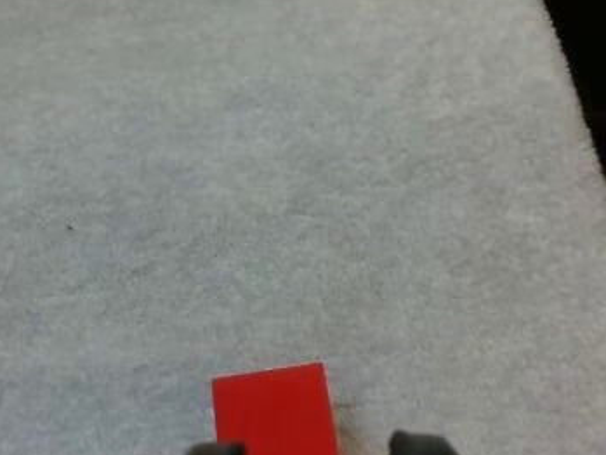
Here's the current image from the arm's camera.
Q1. How far away from the viewer does pixel 243,428 sit? [millimetres]
A1. 347 mm

Q2. Find the real distance, not the image one, between pixel 245,414 and pixel 122,303. [millimetres]
A2. 105 mm

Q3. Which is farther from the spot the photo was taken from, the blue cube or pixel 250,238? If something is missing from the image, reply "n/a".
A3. n/a

